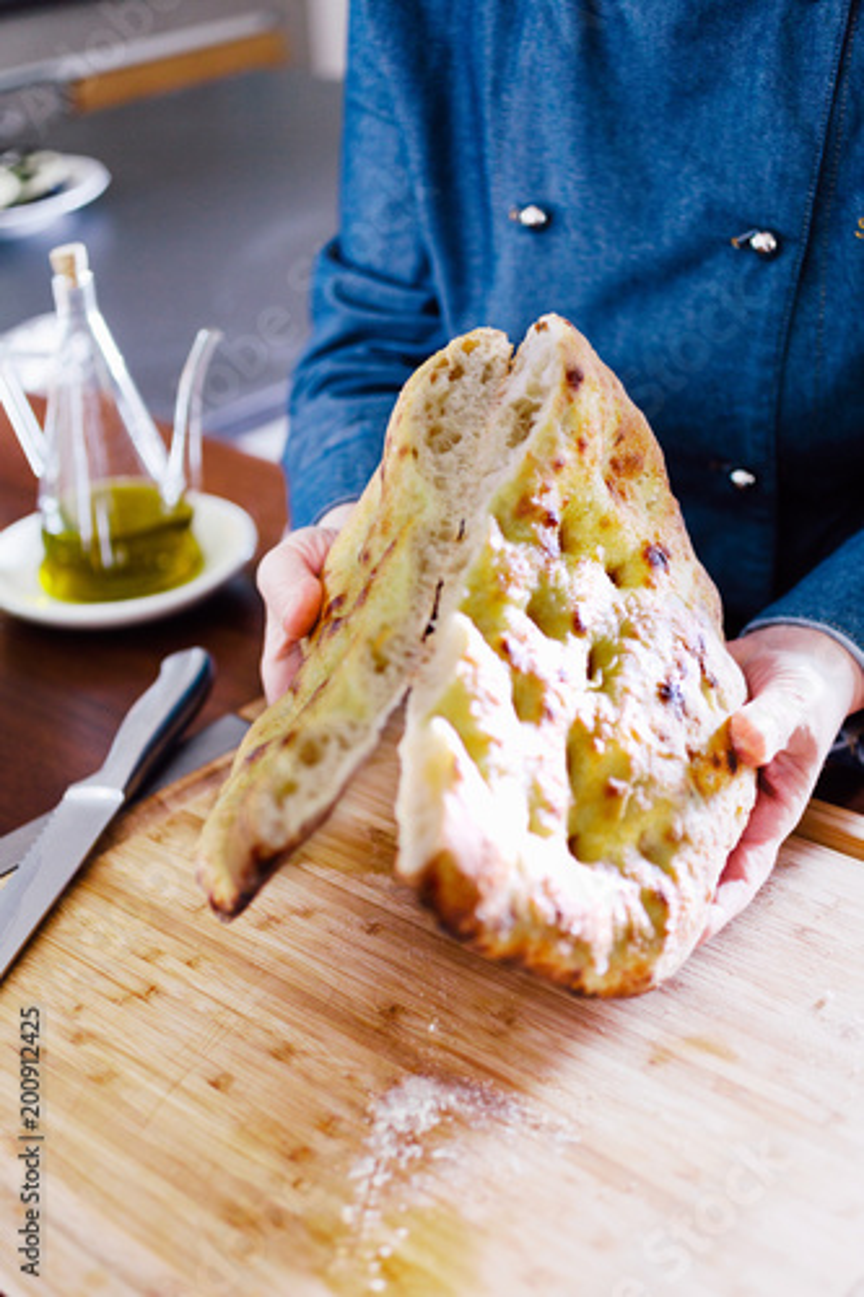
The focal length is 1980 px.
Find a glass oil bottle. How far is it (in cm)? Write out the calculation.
Position in the image: (105, 465)
Edge pixels: (68, 245), (128, 597)
Size in pixels = √((128 − 68)² + (597 − 245)²) = 357 px
True size ≈ 19.1 cm
Distance from the camera = focal length × true size ÷ size in pixels = 1980 × 19.1 ÷ 357 = 105.9 cm
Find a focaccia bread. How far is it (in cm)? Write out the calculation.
Position in the image: (517, 675)
Edge pixels: (496, 333), (528, 966)
Size in pixels = √((528 − 496)² + (966 − 333)²) = 634 px
True size ≈ 25.4 cm
Distance from the camera = focal length × true size ÷ size in pixels = 1980 × 25.4 ÷ 634 = 79.3 cm
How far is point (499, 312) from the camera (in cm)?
103.9
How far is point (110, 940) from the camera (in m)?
0.856
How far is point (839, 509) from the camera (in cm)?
102.6
